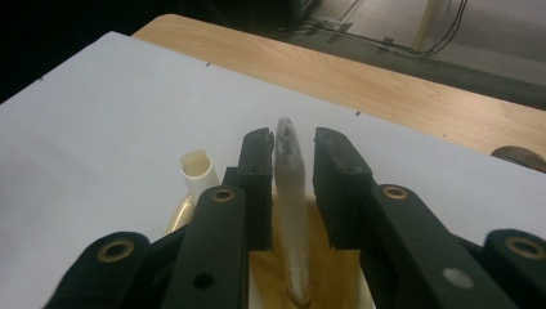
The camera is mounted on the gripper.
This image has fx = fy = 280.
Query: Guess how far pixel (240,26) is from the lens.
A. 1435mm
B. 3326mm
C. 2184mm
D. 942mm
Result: A.
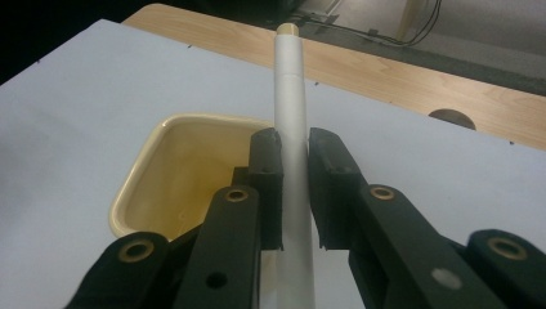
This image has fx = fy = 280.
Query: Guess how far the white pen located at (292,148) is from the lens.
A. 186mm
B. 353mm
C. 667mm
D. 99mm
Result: D.
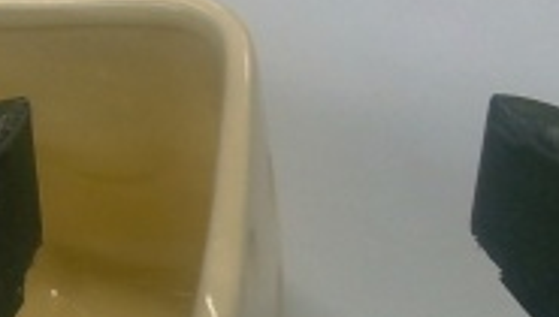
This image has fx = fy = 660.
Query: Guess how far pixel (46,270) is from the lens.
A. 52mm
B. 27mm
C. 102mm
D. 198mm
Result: D.
